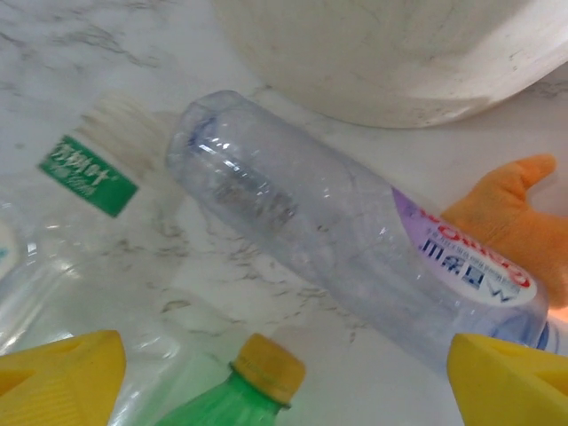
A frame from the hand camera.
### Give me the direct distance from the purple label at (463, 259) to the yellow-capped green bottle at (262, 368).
around 0.09 m

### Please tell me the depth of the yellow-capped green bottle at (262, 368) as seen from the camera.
around 0.14 m

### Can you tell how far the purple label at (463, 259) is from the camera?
around 0.12 m

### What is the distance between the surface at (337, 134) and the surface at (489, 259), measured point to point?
around 0.10 m

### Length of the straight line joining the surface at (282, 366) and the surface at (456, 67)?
around 0.13 m

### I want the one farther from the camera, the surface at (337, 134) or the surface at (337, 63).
the surface at (337, 134)

